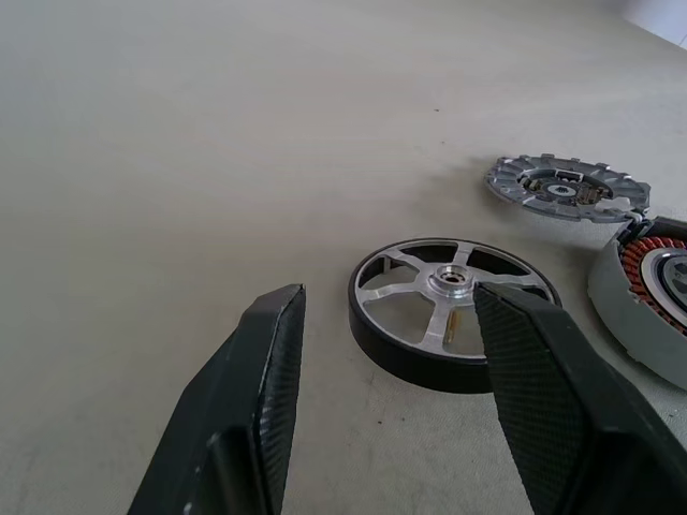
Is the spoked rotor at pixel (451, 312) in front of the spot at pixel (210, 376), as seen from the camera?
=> No.
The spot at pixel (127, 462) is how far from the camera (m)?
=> 0.134 metres.
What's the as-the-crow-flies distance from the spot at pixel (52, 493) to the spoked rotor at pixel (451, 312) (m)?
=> 0.142 metres.
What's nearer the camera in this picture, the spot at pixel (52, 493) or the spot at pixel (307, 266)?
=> The spot at pixel (52, 493).
